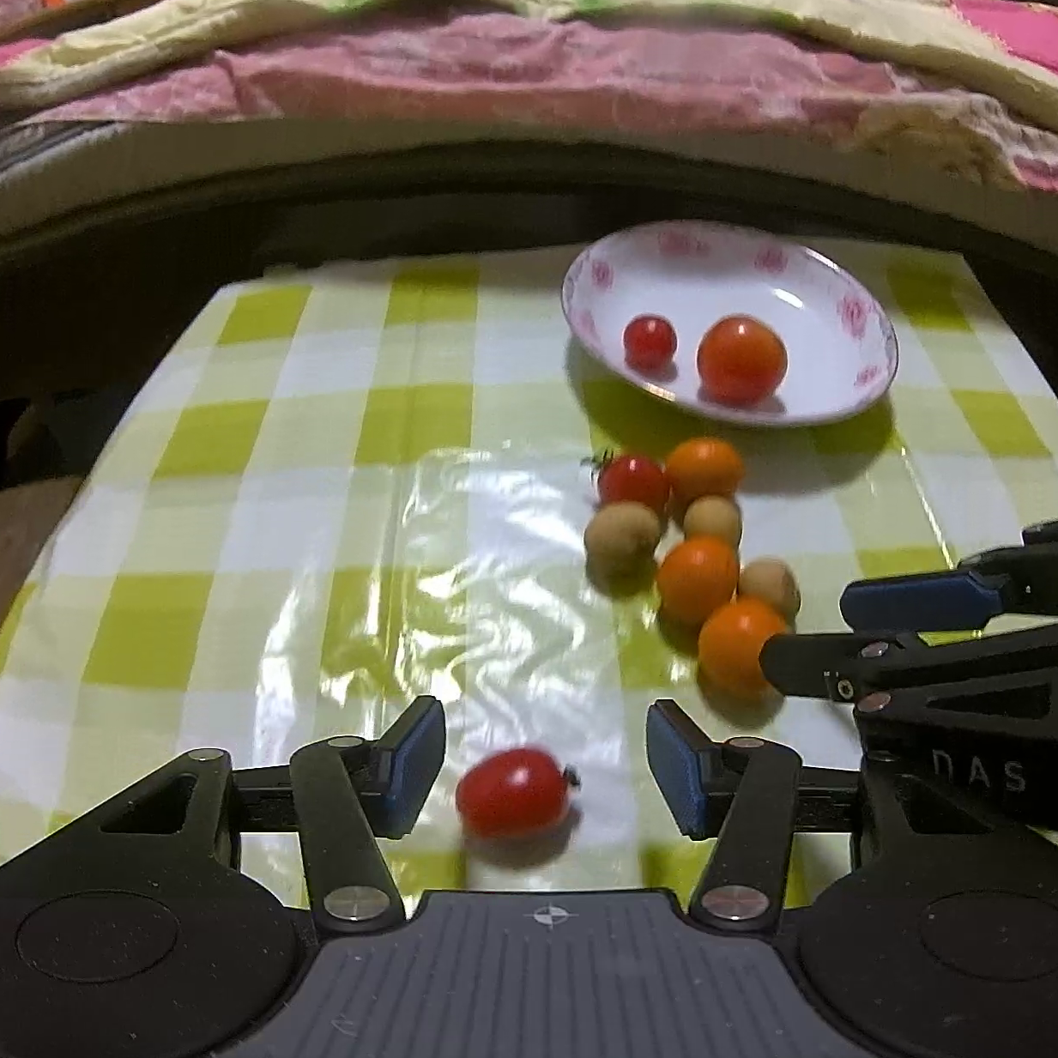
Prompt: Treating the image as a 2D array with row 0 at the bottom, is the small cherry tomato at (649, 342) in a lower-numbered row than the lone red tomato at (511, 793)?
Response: no

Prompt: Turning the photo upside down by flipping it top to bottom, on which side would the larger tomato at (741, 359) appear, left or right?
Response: right

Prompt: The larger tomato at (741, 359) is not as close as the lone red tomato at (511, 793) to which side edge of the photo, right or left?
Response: left

